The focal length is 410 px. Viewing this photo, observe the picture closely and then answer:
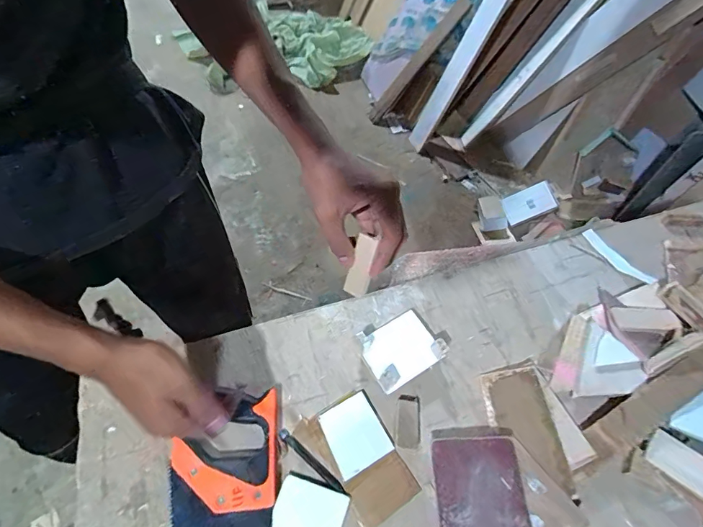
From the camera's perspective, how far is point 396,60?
5.682 feet

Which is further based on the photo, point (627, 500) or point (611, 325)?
point (611, 325)

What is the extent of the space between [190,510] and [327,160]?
38.7cm

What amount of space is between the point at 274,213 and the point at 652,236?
1188 millimetres

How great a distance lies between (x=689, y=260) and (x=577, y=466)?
36.8 centimetres

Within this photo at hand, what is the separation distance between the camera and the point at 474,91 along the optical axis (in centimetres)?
174.5

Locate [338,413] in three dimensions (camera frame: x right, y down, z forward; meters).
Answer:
(-0.015, 0.178, 0.491)

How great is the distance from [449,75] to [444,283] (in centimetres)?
125.9

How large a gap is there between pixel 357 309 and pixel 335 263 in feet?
2.955

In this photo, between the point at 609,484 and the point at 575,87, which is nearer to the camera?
the point at 609,484

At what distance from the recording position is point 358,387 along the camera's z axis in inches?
20.25

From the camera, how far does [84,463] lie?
47.2 centimetres

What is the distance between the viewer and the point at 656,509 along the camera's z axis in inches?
17.11

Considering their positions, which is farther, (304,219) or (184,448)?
(304,219)

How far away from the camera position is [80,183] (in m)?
0.372

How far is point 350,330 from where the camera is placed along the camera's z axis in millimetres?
548

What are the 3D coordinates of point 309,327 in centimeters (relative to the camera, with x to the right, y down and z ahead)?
(-5.6, 8.6, 55.3)

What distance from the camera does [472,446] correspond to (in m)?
0.448

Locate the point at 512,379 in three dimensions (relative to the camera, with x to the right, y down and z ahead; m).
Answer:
(0.197, 0.142, 0.498)

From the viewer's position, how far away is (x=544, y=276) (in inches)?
23.52

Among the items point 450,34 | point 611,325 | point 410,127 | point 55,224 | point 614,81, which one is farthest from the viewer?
point 410,127

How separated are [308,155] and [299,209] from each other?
3.835 feet

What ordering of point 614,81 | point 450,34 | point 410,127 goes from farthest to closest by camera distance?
point 410,127 → point 450,34 → point 614,81
